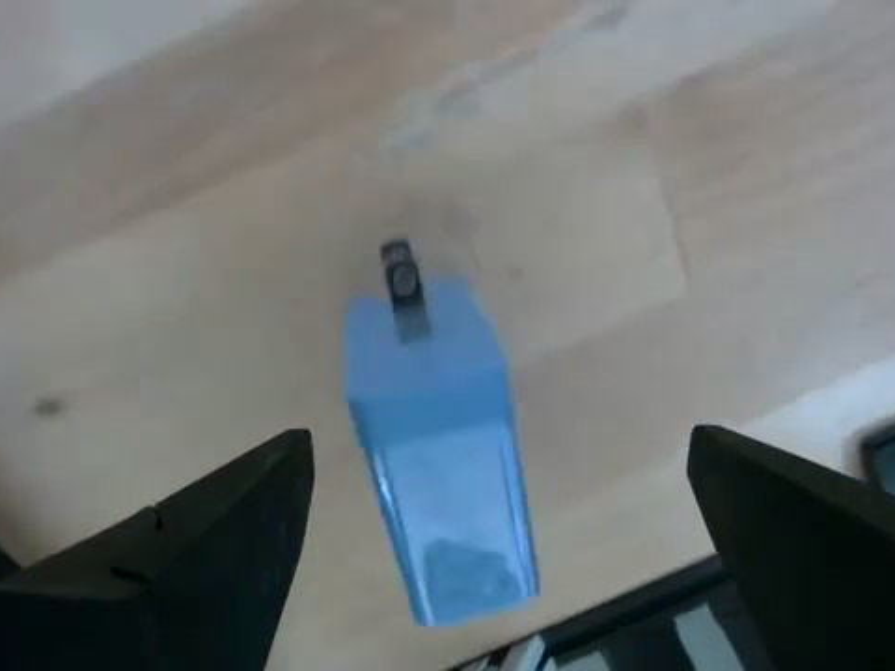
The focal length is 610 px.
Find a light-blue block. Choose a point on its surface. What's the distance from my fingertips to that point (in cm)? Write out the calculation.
Where the fingertips would meet: at (498, 447), depth ≈ 11.0 cm
Light-blue block: at (439, 468), depth ≈ 11.3 cm
Ahead = object depth − fingertip depth = 11.3 − 11.0 = 0.3 cm
Right of the fingertips ≈ -1.1 cm
Down from the fingertips ≈ 0.5 cm
Straight-line distance = √(ahead² + right² + down²) = √(0.3² + (-1.1)² + 0.5²) = 1.2 cm
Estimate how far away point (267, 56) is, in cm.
12.1
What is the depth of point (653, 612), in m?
0.203
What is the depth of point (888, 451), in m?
0.180
